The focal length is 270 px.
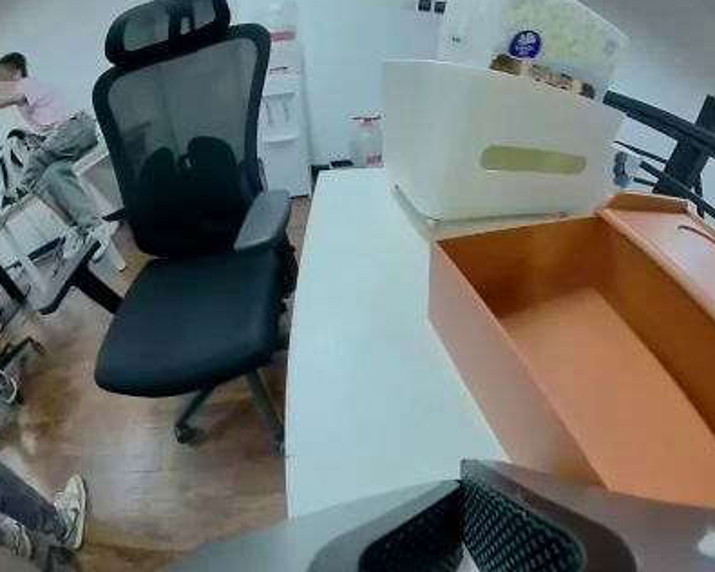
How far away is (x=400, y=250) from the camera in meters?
0.22

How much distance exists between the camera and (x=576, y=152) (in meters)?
0.18

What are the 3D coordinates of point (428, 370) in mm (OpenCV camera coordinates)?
(36, 45, 138)

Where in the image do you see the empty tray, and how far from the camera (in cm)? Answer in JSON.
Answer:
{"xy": [614, 377], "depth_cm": 10.6}

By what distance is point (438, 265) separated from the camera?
14.4cm

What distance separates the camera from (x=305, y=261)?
225mm

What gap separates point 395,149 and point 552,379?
0.23 m

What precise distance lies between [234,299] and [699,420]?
0.76 metres

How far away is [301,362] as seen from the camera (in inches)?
6.09

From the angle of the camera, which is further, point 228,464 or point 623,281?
point 228,464

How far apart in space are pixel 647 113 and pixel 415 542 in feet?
3.92

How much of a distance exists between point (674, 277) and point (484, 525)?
16.8 centimetres

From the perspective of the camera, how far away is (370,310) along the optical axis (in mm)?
177

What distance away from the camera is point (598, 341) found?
0.12 m

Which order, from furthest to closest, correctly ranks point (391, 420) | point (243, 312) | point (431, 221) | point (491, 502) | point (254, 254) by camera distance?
point (243, 312), point (254, 254), point (431, 221), point (391, 420), point (491, 502)

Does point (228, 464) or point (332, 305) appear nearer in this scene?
point (332, 305)

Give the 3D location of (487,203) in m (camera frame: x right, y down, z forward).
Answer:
(0.103, -0.072, 0.209)

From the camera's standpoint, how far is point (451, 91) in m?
0.15
